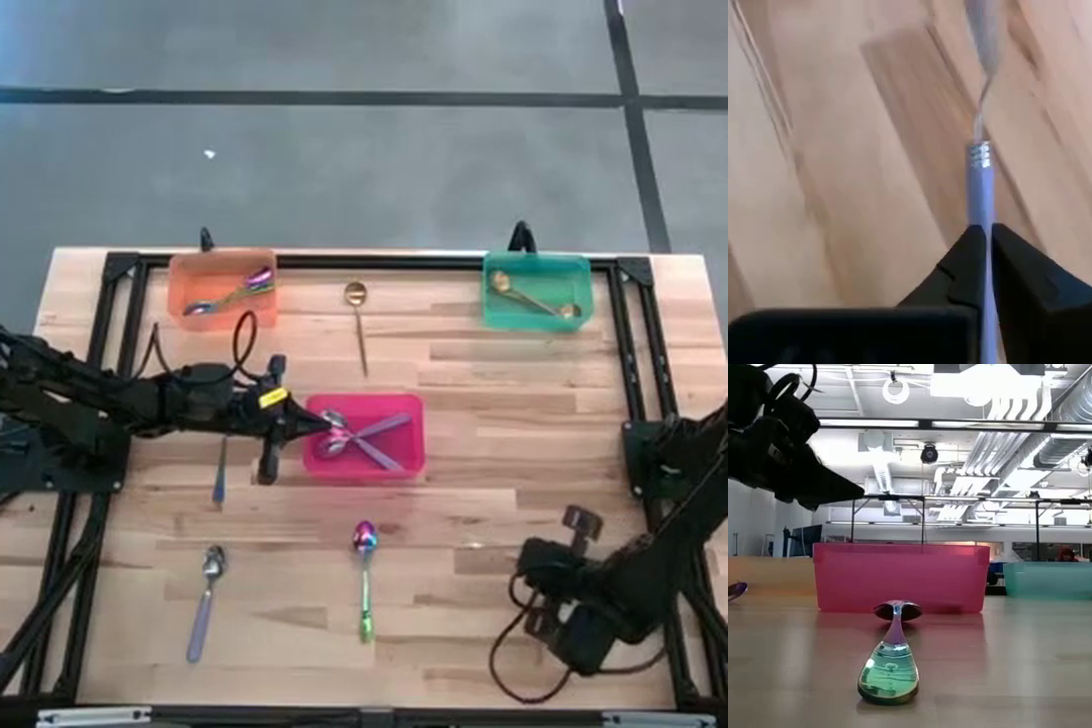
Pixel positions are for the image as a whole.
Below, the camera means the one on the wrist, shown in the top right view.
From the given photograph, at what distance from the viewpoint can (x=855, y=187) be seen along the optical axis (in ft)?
0.516

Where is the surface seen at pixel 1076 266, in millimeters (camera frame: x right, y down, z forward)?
(82, 42, 151)

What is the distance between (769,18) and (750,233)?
101 mm

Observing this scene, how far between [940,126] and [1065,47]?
7.9 cm

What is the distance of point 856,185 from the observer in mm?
157

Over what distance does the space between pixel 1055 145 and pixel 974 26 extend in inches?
2.87

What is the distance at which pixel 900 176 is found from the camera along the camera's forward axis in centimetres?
15.7

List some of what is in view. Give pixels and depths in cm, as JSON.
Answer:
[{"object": "lilac handle", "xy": [981, 182], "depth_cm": 15.5}]

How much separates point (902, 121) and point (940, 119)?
0.059 ft

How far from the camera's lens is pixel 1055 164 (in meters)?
0.157

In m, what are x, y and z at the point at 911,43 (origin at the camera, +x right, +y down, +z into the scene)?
(0.001, -0.069, 0.164)

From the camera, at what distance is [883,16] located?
0.165 metres

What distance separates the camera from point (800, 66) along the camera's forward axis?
16.3 cm

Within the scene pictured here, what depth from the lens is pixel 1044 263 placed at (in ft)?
0.235

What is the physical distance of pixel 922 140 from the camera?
15.9cm
